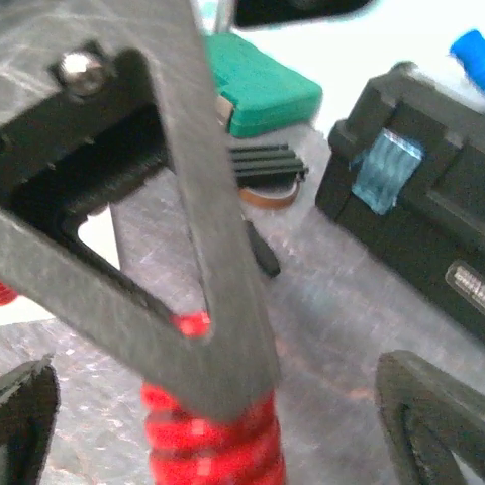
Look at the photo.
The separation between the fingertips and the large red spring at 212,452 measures 2.1 cm.
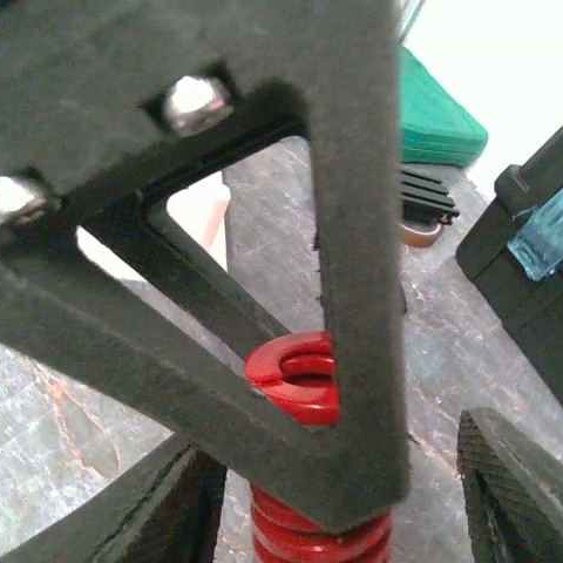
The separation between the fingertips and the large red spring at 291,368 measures 1.8 cm.
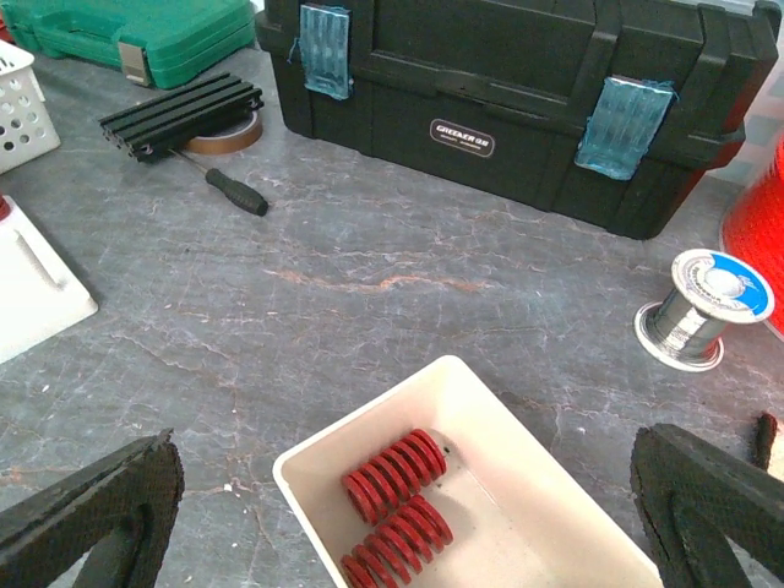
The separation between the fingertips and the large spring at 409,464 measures 17.0 cm.
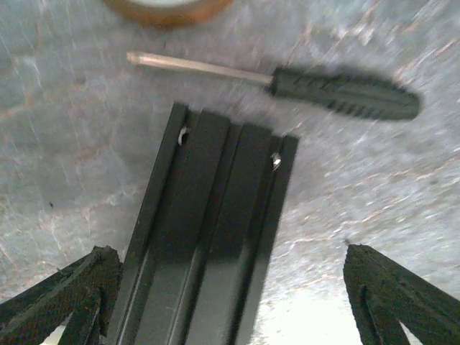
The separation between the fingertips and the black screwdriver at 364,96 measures 11.1 cm.
